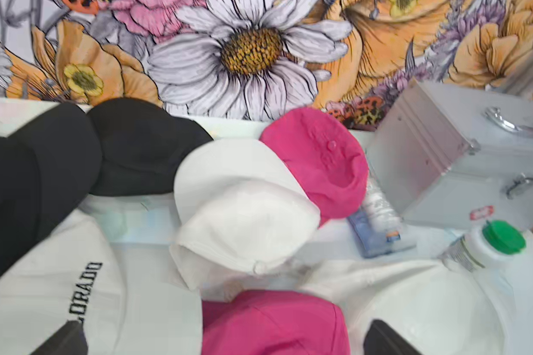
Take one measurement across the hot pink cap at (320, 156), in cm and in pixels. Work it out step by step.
Actual span ≈ 19.5 cm
Edge pixels: (288, 111), (358, 208)
Apparent span = √((358 − 288)² + (208 − 111)²) = 120 px
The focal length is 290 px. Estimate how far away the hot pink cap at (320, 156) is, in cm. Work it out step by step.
Distance = focal length × actual span / apparent span = 290 × 19.5 / 120 = 47.1 cm
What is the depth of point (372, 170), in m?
0.53
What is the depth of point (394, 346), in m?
0.08
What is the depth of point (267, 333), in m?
0.26
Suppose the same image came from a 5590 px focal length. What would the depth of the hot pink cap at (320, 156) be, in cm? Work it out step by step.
Distance = focal length × actual span / apparent span = 5590 × 19.5 / 120 = 908.4 cm
